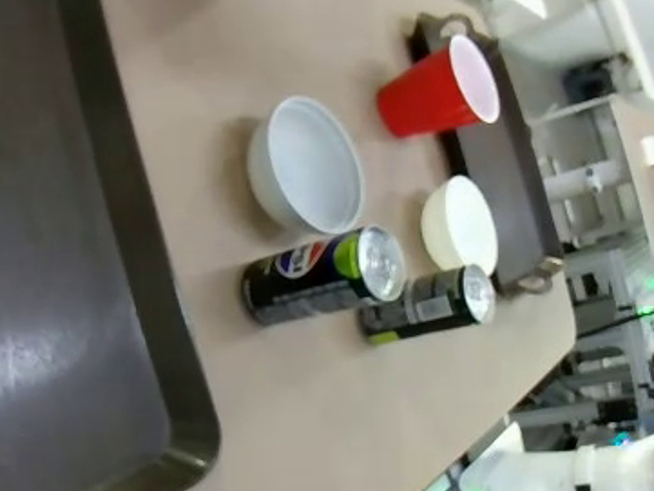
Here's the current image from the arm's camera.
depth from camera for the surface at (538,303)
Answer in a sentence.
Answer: The camera is separated from the surface at (538,303) by 1114 millimeters.
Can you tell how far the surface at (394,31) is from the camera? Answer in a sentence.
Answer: The surface at (394,31) sits 875 millimeters from the camera.
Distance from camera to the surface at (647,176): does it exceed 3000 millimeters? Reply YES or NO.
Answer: NO
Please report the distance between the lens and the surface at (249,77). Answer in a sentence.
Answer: From where the picture was taken, the surface at (249,77) is about 598 millimeters away.
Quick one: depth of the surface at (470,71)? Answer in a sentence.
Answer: The camera is separated from the surface at (470,71) by 718 millimeters.
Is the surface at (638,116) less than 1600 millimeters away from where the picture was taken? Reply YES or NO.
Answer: NO
